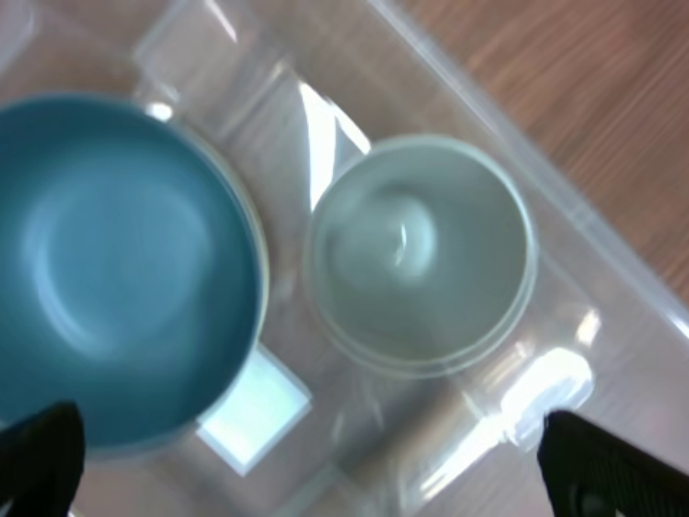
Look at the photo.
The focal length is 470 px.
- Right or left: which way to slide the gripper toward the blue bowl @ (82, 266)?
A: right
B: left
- B
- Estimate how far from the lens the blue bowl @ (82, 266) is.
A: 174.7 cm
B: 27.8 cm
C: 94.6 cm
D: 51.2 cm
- B
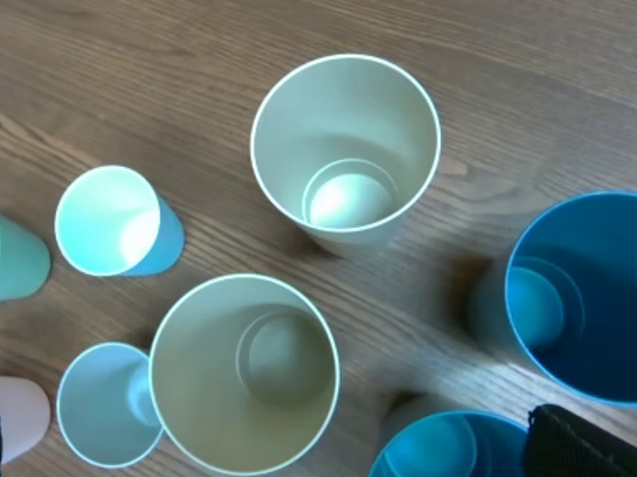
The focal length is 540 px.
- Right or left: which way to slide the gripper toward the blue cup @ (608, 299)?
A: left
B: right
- B
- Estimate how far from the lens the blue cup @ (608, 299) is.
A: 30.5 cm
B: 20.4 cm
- A
